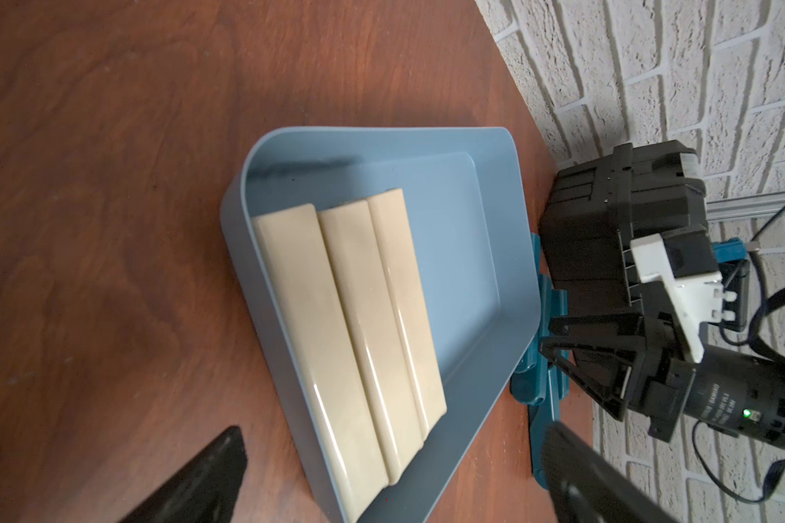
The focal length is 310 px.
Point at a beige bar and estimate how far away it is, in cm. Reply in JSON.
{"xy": [345, 222], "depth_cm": 13.7}
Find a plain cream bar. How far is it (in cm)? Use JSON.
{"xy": [287, 230], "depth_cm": 11.3}
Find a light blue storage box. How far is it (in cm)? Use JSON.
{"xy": [454, 169], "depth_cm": 28.0}
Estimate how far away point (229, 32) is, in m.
0.14
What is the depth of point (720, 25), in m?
0.38
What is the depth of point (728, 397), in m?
0.24
